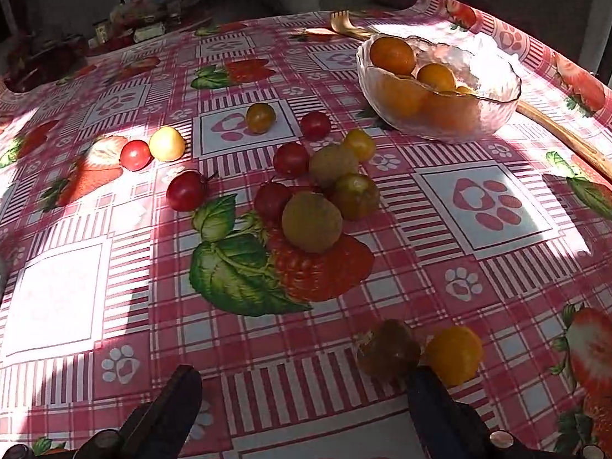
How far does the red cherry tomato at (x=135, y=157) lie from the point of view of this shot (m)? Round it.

I'd estimate 0.19m.

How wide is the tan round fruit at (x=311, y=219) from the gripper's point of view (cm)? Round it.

It's about 3cm across.

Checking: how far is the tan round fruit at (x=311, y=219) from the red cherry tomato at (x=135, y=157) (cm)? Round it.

The distance is about 14cm.

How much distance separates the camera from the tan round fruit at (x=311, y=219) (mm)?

I'd estimate 143mm.

